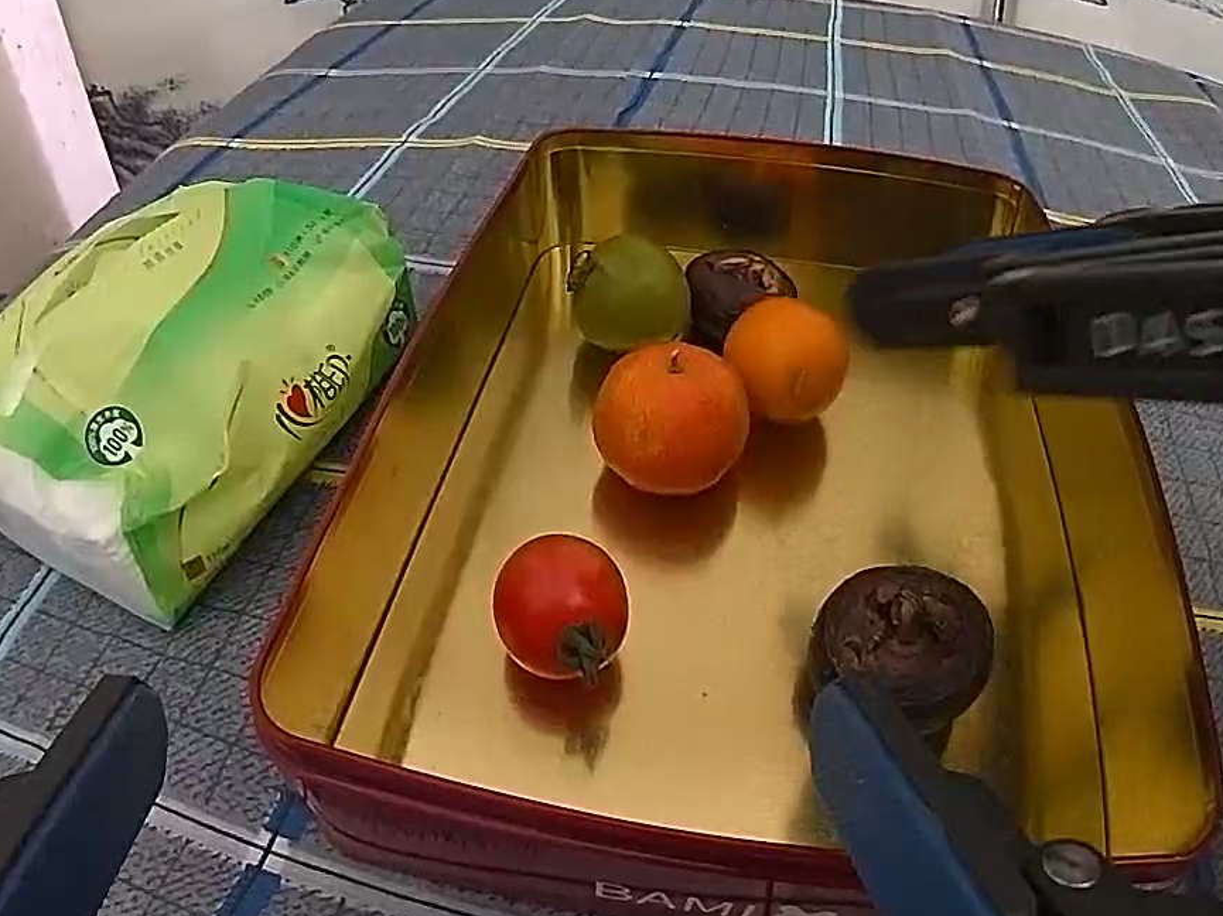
**Numbering them 1 and 2 from the left in this photo, which gets number 1, the green tissue pack or the green fruit at pixel (627,291)?**
The green tissue pack

**Suppose a sheet of paper hides the photo's right half. Would most of the green tissue pack be hidden?**
No

**If pixel size alone were used to judge real size, would that method overestimate or underestimate the red tomato at pixel (560,605) relative to the green fruit at pixel (627,291)?**
Overestimate

